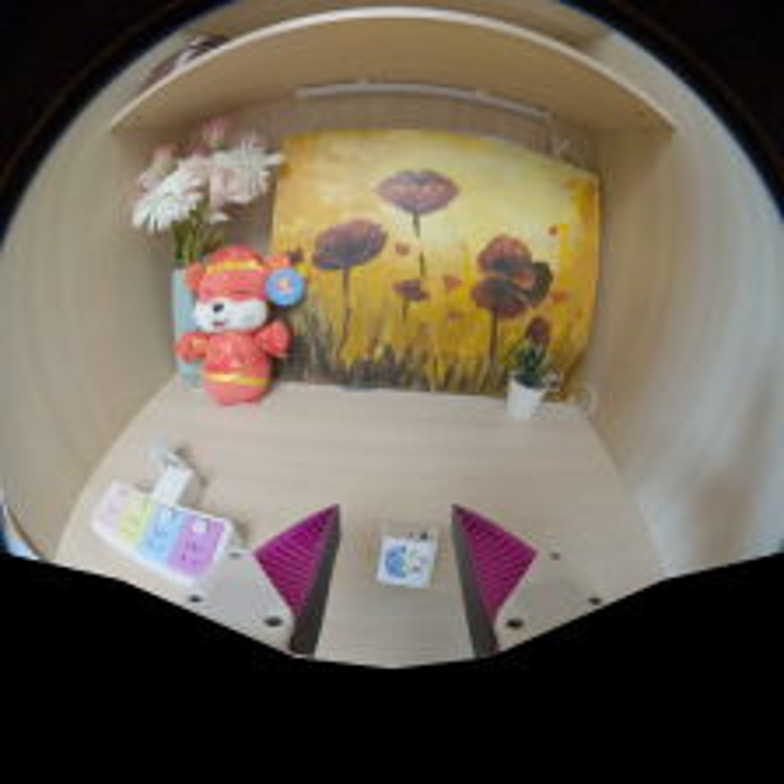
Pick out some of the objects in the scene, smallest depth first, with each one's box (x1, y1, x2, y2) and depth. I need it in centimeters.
- pink and white flower: [214, 144, 284, 203], 27.9 cm
- light blue vase: [172, 270, 203, 388], 36.8 cm
- red plush toy: [175, 245, 290, 406], 37.5 cm
- poppy flower painting: [270, 130, 598, 399], 39.0 cm
- small potted plant: [504, 315, 553, 420], 42.8 cm

